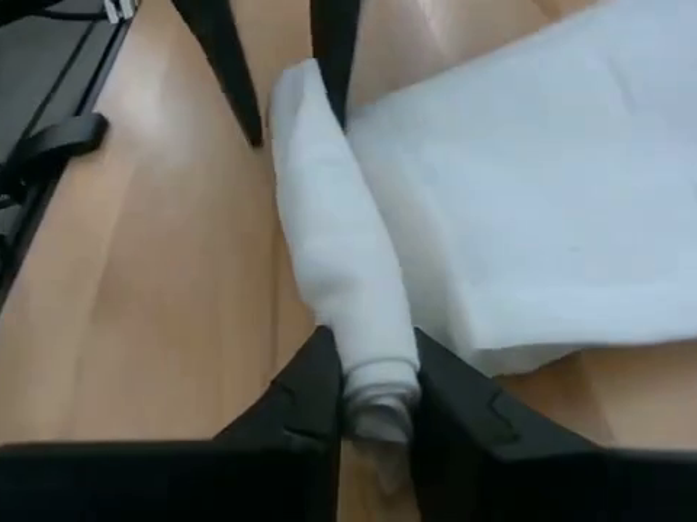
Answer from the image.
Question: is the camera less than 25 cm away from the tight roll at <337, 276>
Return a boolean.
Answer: true

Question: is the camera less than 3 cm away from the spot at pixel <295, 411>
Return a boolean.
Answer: false

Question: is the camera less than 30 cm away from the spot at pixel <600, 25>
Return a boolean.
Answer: true

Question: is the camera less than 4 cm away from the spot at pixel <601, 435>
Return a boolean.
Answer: false

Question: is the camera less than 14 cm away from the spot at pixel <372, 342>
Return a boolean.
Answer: true

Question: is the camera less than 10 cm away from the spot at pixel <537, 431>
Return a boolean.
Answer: true

